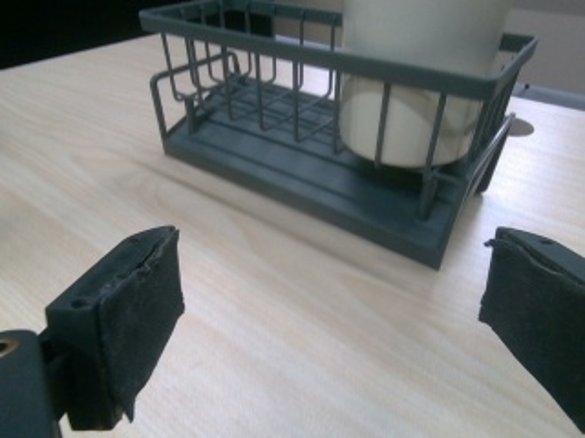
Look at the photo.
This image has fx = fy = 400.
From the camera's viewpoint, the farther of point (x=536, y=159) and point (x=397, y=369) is point (x=536, y=159).
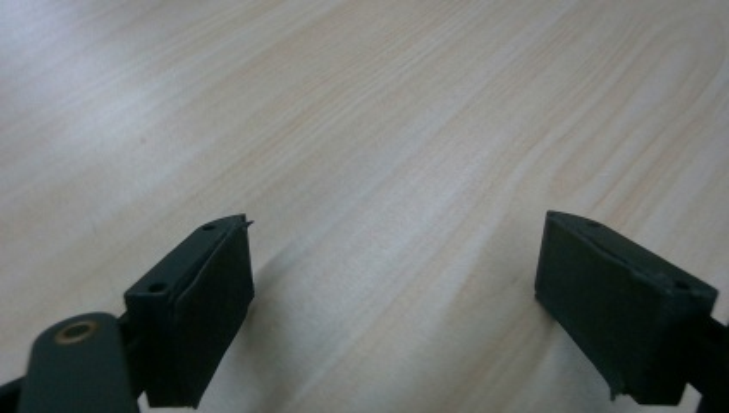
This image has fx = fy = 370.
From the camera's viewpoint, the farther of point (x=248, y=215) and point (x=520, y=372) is point (x=248, y=215).
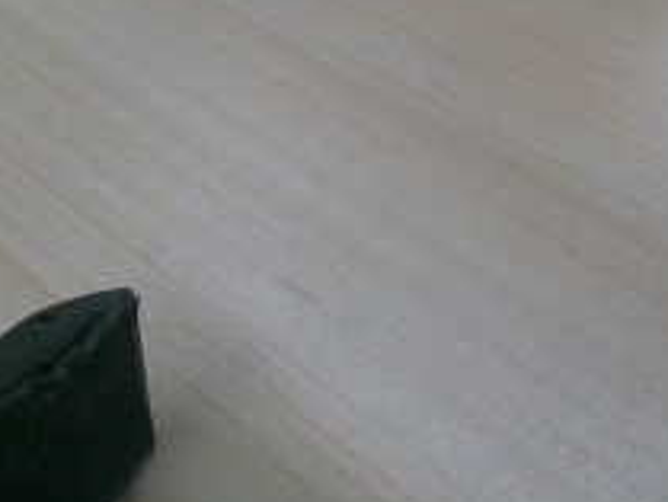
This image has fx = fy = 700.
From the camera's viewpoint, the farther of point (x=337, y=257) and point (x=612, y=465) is point (x=337, y=257).
